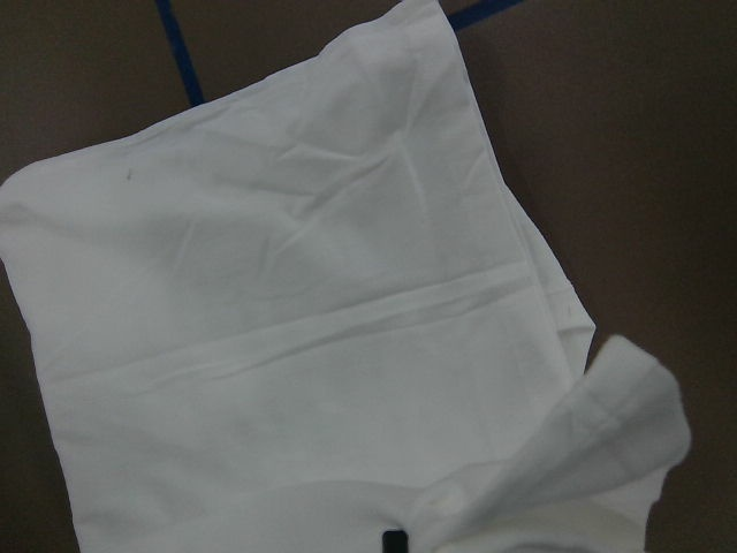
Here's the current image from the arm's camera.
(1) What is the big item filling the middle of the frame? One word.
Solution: cloth
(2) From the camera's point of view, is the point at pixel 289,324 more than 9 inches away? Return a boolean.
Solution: True
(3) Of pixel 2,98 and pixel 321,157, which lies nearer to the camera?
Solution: Pixel 321,157
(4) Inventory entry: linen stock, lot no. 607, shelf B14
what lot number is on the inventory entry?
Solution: lot 607
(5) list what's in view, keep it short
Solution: white cloth, brown surface, blue lines, small black piece at the bottom edge
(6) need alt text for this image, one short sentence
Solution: A creased white cloth lies on a dark brown surface marked with blue lines.
